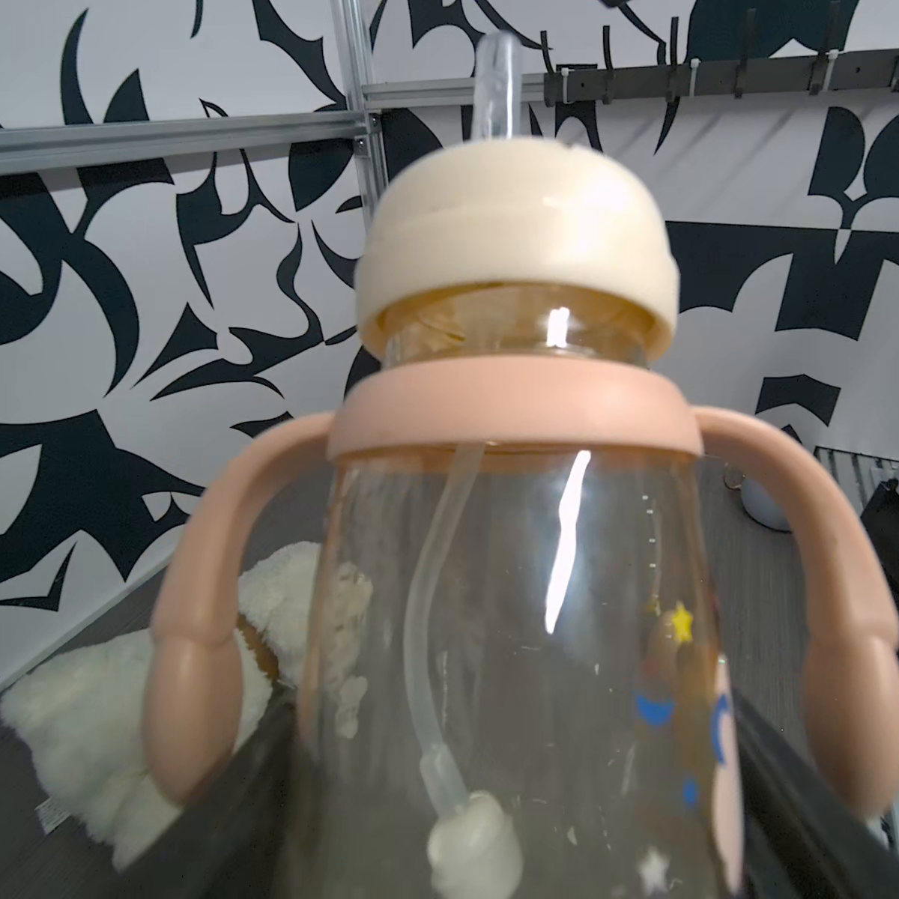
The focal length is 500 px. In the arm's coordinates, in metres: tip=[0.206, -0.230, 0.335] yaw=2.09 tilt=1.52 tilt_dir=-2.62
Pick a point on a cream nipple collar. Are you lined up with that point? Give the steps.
Cream nipple collar: pixel (515, 233)
Going straight down, the gripper lands at: (505, 717)
Gap right in the picture ~ 0.005 m
Gap up in the picture ~ 0.013 m
Picture right, in the arm's axes = (cos(yaw), sin(yaw)) = (cos(2.09), sin(2.09)) = (-0.496, 0.868)
Picture up, in the arm's axes = (-sin(yaw), cos(yaw)) = (-0.868, -0.496)
Move = gap right * picture right + gap up * picture up = 0.005 * (-0.496, 0.868) + 0.013 * (-0.868, -0.496) = (-0.014, -0.002) m
Target = tip + move = (0.206, -0.230) + (-0.014, -0.002) = (0.192, -0.232) m
Distance to move = sqrt((-0.014)**2 + (-0.002)**2) = 0.014 m
Lined up (within 0.02 m)? 0.014 < 0.02, so yes
